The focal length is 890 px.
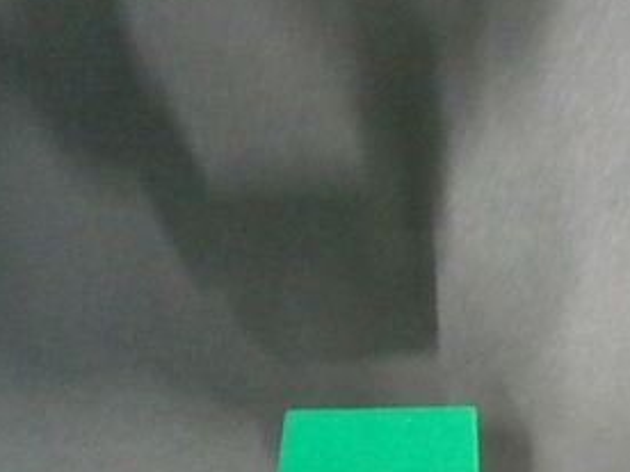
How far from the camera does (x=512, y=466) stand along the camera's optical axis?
0.722 ft

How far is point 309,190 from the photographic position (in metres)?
0.167

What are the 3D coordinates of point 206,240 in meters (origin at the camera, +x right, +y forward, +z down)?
(-0.021, 0.177, 0.001)

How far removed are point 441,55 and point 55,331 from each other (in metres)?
0.104

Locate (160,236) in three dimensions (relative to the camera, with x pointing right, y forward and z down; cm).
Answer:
(-2.9, 17.7, 0.0)

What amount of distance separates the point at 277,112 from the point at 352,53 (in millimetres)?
18

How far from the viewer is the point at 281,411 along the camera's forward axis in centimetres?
21.1

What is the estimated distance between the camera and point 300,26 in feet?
0.476

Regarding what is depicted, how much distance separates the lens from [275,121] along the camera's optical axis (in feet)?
0.518

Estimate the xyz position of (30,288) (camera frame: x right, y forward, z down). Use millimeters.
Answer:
(-57, 189, 11)

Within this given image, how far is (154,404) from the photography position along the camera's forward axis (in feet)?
0.695

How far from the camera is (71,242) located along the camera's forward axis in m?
0.180

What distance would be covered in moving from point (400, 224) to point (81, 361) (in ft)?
0.265

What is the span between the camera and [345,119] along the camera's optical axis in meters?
0.156

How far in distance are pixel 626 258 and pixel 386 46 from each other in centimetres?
6.7

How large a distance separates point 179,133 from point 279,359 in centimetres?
6.1

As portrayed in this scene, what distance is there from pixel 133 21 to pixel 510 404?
120 millimetres

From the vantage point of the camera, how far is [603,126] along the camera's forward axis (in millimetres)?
152
